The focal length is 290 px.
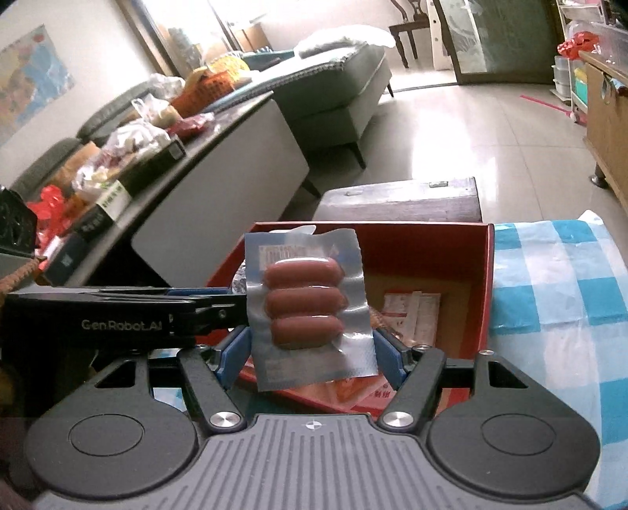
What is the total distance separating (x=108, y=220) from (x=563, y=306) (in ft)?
2.334

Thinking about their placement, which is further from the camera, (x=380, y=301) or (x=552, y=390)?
(x=380, y=301)

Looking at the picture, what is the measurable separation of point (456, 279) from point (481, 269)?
31mm

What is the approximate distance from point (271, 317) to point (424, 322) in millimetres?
168

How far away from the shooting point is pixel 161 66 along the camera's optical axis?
172.6cm

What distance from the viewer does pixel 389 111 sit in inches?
53.11

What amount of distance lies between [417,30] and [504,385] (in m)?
2.807

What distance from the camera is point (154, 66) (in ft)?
5.622

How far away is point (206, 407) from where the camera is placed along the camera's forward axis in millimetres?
60

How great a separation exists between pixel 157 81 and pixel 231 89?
34.1cm

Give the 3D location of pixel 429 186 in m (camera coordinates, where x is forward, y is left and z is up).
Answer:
(0.430, -0.182, 0.129)

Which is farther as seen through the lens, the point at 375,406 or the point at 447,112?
the point at 447,112

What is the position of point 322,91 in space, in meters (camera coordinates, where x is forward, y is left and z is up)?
(0.787, -0.025, 0.540)

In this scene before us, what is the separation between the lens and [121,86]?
154.9 centimetres

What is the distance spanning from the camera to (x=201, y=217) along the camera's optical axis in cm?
57.2

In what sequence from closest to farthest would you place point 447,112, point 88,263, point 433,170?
1. point 88,263
2. point 433,170
3. point 447,112

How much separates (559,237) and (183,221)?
614mm

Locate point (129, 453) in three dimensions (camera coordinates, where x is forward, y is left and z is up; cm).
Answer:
(3.9, 3.5, -3.6)

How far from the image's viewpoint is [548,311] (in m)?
0.207

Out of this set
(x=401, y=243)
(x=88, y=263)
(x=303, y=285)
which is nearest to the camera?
(x=303, y=285)

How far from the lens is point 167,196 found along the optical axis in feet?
1.631

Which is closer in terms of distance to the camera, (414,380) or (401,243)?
(414,380)

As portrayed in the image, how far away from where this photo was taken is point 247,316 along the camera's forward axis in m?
0.132
